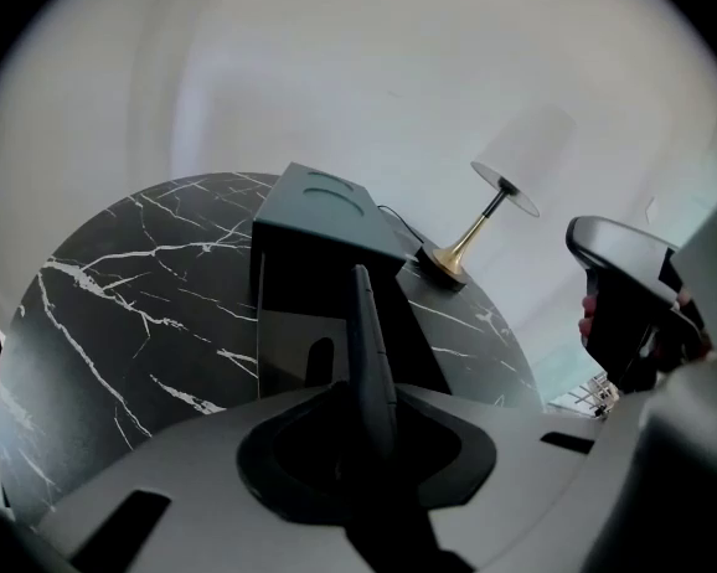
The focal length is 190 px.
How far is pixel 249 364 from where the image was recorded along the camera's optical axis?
0.413 feet

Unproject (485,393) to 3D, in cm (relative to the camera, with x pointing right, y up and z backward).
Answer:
(17.1, -14.5, -20.2)

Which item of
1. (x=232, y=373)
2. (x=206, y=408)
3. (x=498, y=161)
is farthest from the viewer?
(x=498, y=161)

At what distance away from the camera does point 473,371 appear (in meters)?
0.222

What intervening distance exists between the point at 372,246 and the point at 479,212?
482 millimetres

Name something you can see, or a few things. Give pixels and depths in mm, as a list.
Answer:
- container (318, 238): 156 mm

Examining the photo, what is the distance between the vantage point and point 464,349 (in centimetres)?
24.5

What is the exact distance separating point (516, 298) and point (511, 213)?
35.4cm

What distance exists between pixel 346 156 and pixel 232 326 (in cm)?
50.9

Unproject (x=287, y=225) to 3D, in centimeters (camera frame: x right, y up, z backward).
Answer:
(-5.8, 5.1, -14.5)

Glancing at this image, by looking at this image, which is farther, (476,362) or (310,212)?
(476,362)

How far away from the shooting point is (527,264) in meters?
0.520

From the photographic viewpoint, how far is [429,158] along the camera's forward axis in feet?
1.375

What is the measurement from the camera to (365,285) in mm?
117

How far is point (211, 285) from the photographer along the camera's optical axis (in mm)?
152

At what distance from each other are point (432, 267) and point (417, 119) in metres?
0.380

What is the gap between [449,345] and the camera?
23.7cm

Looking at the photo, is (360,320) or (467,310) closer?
(360,320)
